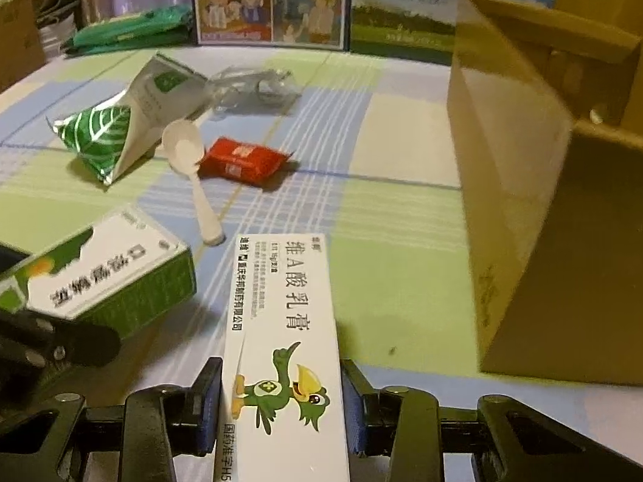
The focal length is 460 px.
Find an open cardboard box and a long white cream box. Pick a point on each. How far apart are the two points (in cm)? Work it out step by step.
Open cardboard box: at (586, 236), depth ≈ 14.1 cm
Long white cream box: at (281, 327), depth ≈ 14.4 cm
Difference across the image ≈ 11.6 cm
Depth difference = 14.4 - 14.1 = 0.3 cm
Total distance = √(difference across the image² + depth difference²) = √(11.6² + 0.3²) = 11.6 cm
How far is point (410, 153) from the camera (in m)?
0.364
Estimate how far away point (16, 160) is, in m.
0.380
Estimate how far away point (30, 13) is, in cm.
111.4
